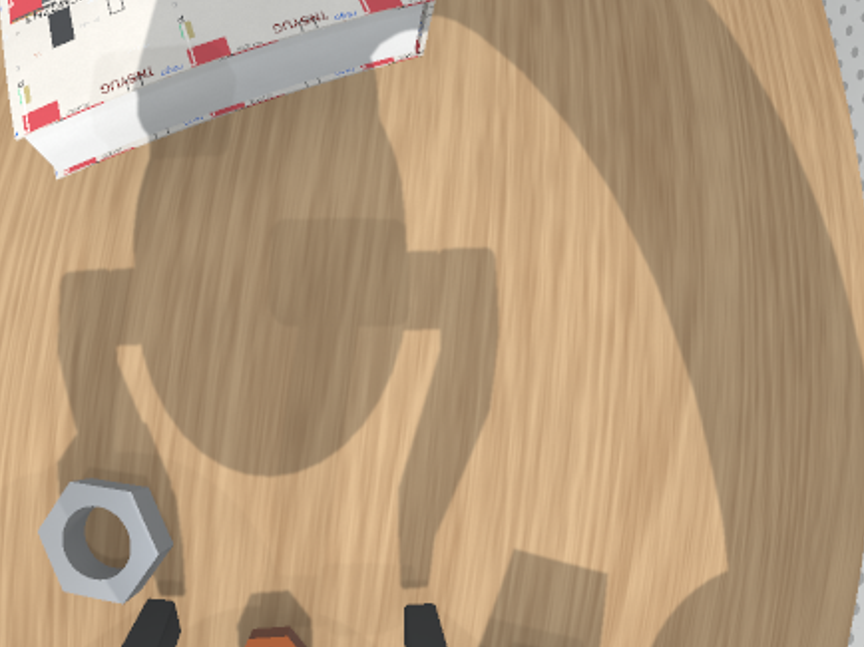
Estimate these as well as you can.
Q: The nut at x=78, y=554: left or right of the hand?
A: left
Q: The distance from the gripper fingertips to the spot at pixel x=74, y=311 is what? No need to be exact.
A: 0.11 m
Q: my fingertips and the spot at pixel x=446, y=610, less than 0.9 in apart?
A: no
